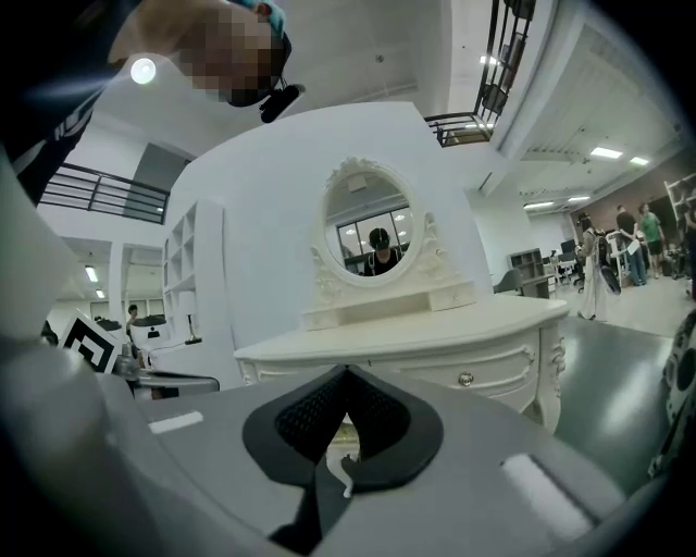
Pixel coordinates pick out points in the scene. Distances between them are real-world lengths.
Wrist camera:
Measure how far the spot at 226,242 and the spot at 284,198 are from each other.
654 mm.
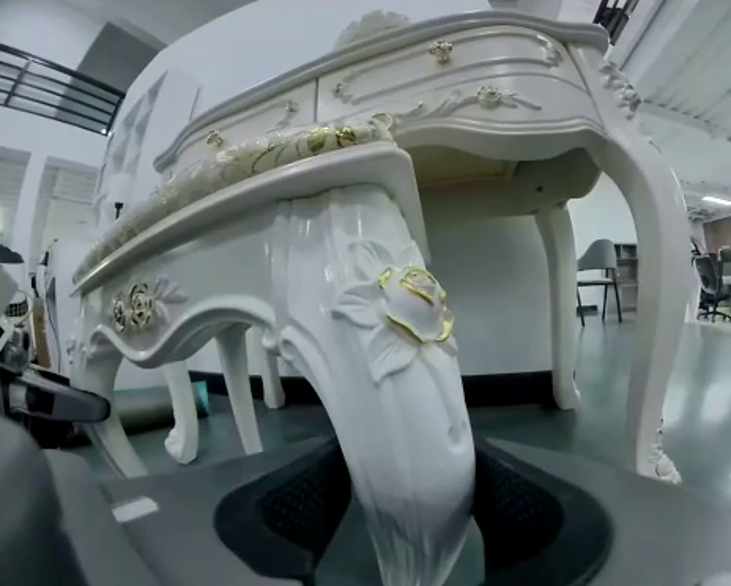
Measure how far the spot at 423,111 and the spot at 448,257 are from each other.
434 mm.
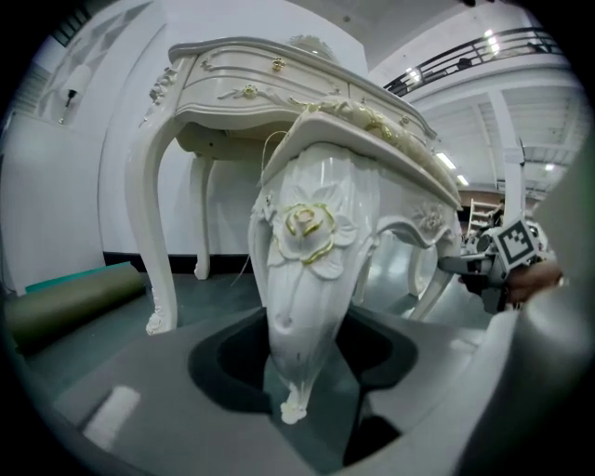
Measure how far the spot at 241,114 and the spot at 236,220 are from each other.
494 mm.
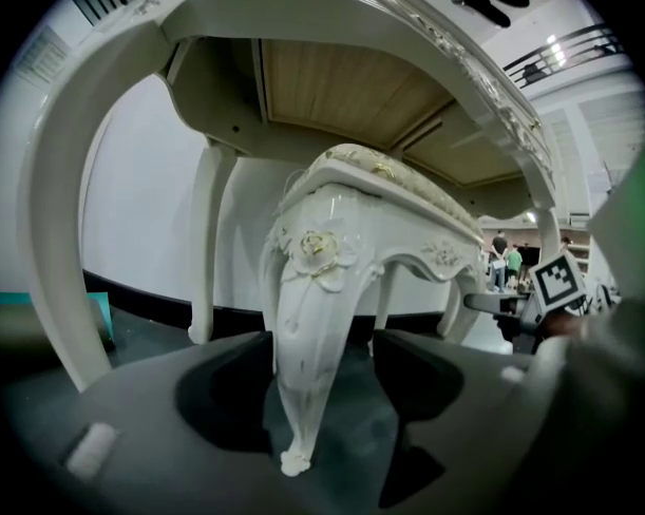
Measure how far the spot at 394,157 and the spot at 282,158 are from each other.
285 mm.
